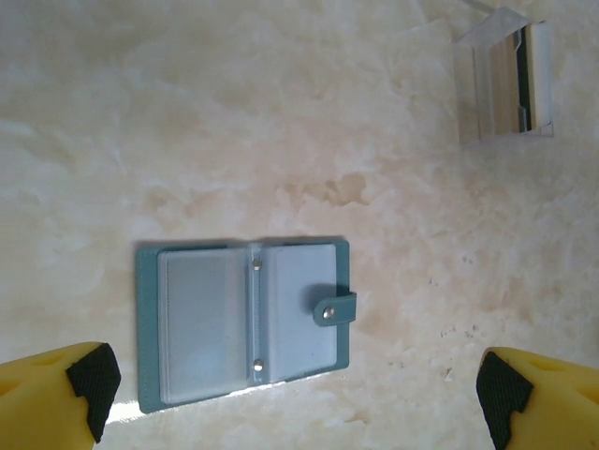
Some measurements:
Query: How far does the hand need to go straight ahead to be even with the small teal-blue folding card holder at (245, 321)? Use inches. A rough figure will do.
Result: 5 inches
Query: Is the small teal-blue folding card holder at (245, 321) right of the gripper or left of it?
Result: Left
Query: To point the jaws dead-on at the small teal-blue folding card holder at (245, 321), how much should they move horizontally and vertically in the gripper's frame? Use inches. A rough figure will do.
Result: Left: 1 inch; down: 4 inches
